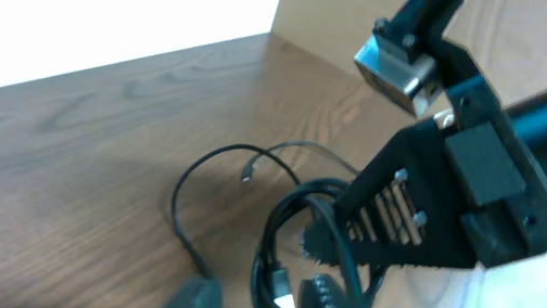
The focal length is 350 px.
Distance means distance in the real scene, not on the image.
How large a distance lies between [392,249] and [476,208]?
45 mm

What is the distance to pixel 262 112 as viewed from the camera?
0.608 m

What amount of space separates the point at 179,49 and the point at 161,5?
0.358 ft

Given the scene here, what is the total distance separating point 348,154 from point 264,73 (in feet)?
0.897

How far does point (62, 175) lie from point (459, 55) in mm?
366

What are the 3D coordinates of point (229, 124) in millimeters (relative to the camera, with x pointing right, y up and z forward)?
(-68, 45, 542)

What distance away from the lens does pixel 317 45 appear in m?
0.922

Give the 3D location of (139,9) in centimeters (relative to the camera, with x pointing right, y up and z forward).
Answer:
(-21.6, 23.3, 56.7)

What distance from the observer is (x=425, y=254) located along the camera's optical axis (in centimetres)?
15.3

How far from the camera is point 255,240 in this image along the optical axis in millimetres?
373

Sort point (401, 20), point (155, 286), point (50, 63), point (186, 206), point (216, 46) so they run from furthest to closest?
point (216, 46), point (50, 63), point (186, 206), point (155, 286), point (401, 20)

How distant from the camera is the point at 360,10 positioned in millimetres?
838

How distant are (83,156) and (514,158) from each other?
397 millimetres

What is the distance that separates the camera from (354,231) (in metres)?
0.182

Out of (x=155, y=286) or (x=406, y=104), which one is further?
(x=155, y=286)

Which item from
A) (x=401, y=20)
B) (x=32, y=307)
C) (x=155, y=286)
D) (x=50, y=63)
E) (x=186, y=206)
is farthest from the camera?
(x=50, y=63)

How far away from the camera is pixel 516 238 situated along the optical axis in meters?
0.121

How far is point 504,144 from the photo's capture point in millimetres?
124

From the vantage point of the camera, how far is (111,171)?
1.255 feet

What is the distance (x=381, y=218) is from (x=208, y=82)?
0.510m

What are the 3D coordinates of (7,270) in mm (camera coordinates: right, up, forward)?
(-209, -91, 263)

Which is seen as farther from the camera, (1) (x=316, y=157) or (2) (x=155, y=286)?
(1) (x=316, y=157)

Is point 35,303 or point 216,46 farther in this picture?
point 216,46
